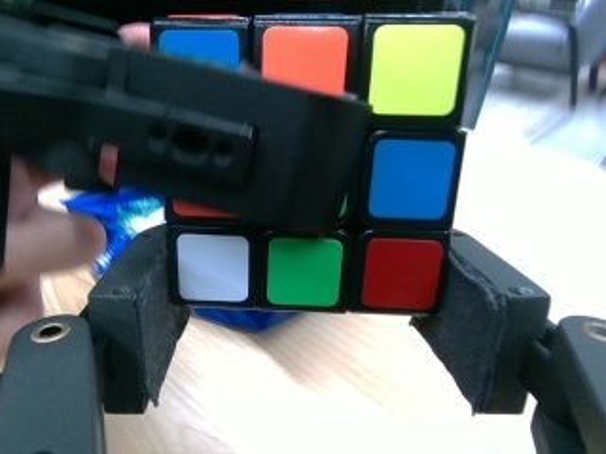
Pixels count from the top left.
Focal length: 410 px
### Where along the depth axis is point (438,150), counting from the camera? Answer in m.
About 0.078 m.

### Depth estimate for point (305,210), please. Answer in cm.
Its depth is about 6.9 cm.

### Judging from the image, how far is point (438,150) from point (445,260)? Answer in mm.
About 23 mm apart.

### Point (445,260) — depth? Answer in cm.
Close to 8.7 cm.

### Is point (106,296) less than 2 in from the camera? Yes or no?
No.

